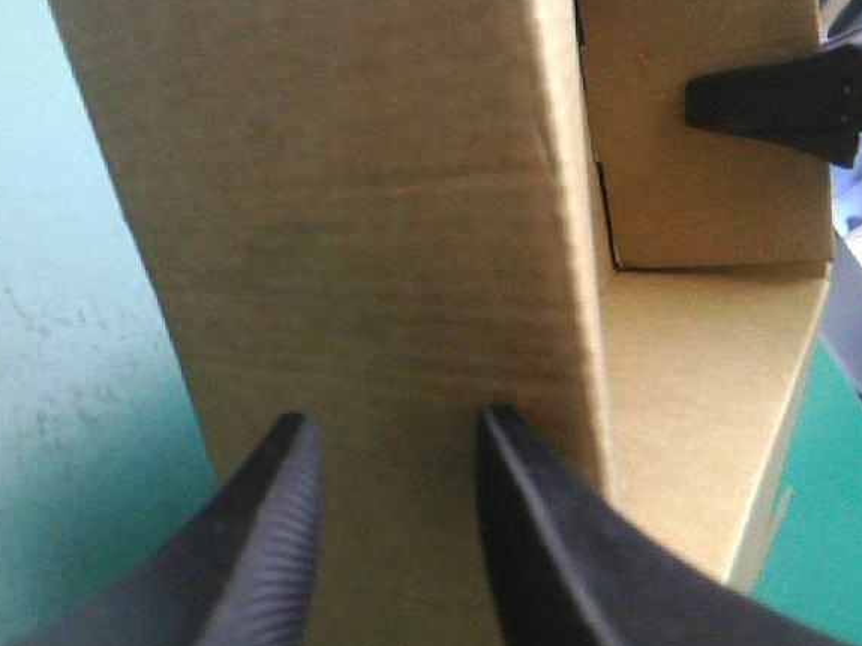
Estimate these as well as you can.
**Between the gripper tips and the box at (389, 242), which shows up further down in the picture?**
the gripper tips

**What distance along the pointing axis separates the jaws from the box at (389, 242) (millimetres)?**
12 mm

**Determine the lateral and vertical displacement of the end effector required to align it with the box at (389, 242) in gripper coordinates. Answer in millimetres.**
2 mm left / 34 mm up

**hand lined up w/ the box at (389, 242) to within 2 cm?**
no

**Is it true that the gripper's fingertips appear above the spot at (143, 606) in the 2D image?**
yes

